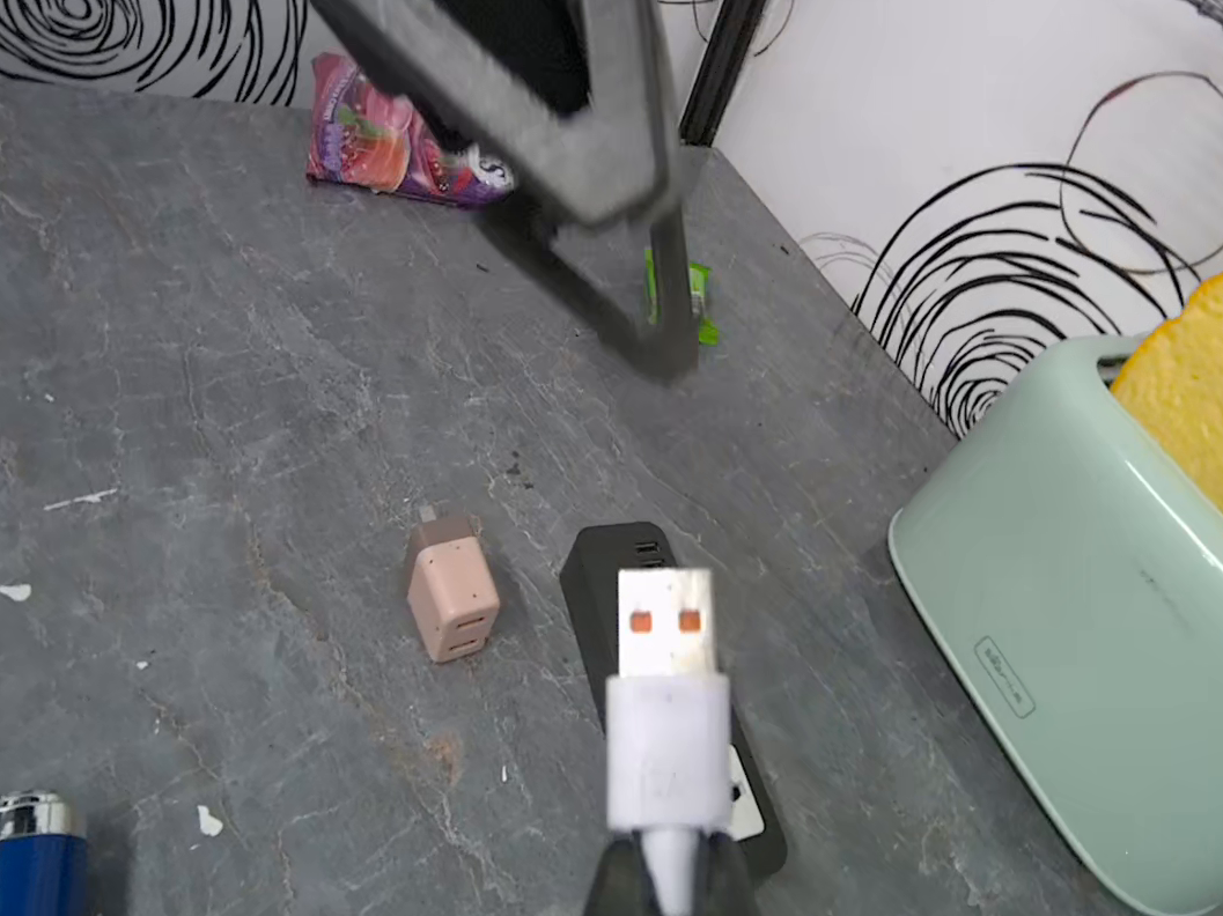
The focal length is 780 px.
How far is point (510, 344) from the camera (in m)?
0.490
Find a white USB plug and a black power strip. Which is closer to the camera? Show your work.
White USB plug: pixel (670, 798), depth ~ 8.6 cm
Black power strip: pixel (616, 547), depth ~ 37.5 cm
Compare the depths: 8.6 < 37.5
Closer to the camera: white USB plug
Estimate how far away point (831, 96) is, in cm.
71.1
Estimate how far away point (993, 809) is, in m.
0.390
